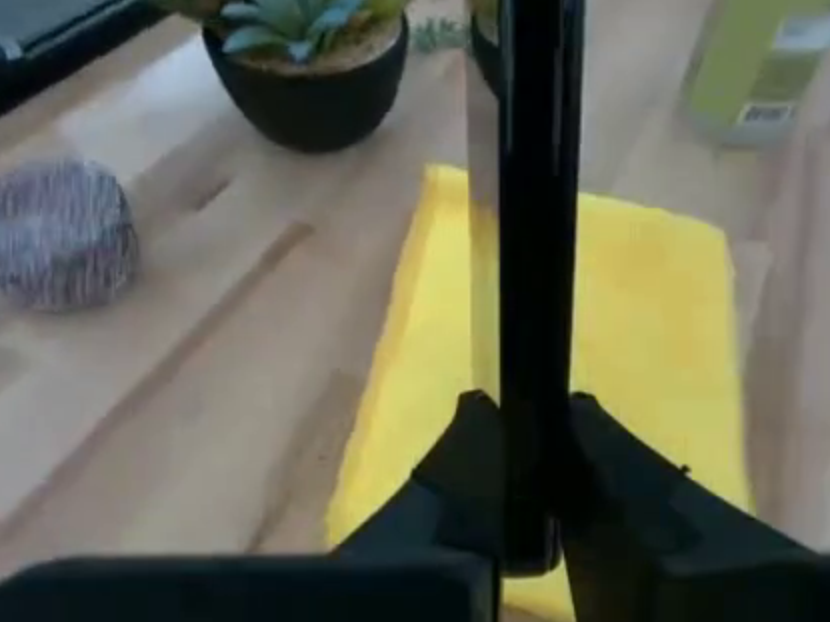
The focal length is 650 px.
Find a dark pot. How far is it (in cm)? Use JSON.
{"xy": [315, 113], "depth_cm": 31.5}
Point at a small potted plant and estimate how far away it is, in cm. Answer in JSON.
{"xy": [297, 11], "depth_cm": 28.2}
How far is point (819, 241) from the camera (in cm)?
33.9
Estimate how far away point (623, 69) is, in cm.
42.8
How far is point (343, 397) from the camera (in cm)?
27.1
